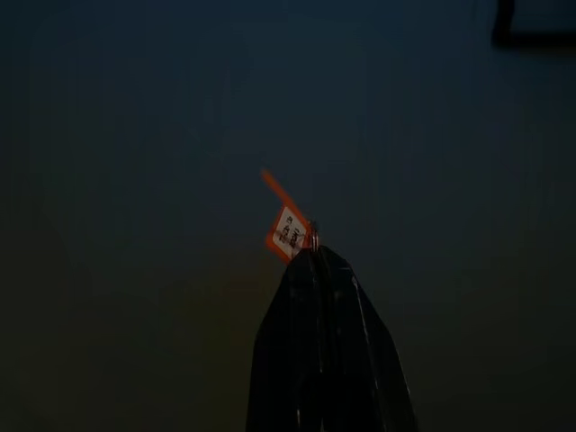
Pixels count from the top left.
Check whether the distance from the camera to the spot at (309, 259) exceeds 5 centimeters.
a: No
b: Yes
b
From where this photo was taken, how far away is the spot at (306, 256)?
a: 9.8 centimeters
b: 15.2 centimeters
a
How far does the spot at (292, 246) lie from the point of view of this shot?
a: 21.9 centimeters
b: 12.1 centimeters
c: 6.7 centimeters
b
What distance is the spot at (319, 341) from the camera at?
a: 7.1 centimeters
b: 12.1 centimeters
a
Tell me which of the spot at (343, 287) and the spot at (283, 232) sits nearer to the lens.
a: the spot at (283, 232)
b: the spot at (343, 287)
b
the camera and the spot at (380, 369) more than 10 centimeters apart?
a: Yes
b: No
b
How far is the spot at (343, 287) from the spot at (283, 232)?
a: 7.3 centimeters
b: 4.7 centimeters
b
